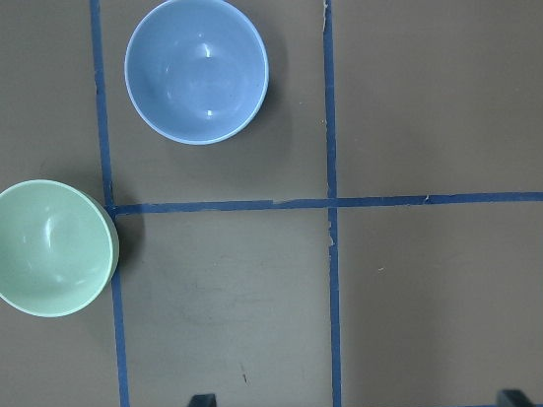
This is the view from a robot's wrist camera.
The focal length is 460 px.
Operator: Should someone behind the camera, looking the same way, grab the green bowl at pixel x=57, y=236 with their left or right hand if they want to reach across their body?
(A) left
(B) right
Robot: B
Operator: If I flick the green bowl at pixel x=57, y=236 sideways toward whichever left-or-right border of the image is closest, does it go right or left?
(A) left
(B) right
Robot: A
